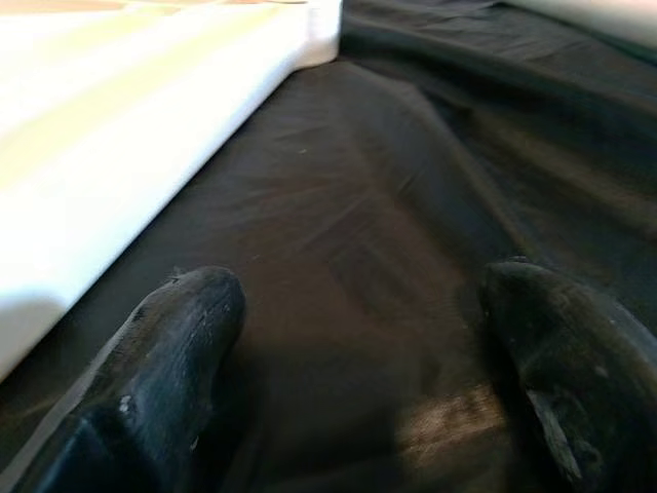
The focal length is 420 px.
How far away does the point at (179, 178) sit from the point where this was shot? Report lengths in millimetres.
158 mm.
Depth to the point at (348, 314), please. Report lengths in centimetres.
11.3 cm.
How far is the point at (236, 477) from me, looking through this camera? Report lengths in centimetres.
8.4 cm.
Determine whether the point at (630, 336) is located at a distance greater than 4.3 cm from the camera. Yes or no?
Yes.
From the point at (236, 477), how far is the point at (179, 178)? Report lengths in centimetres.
11.0 cm.
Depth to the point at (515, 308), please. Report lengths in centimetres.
8.7 cm.
